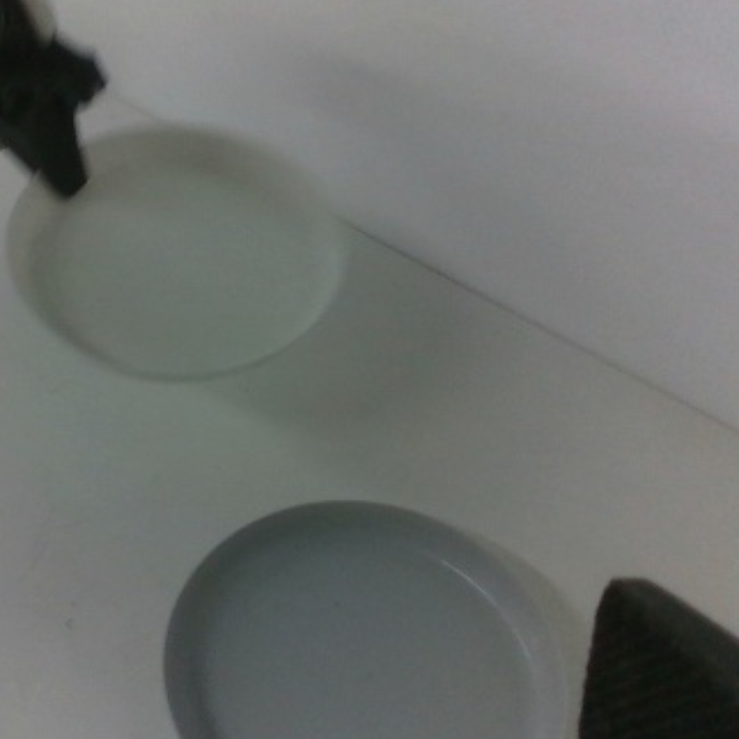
If the end effector travels 0.75 m straight along where it's pointed, does it stop short of the grey bowl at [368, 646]? (yes/no) Answer: No.
is the grey bowl on the gripper's right side
(yes/no) Answer: Yes.
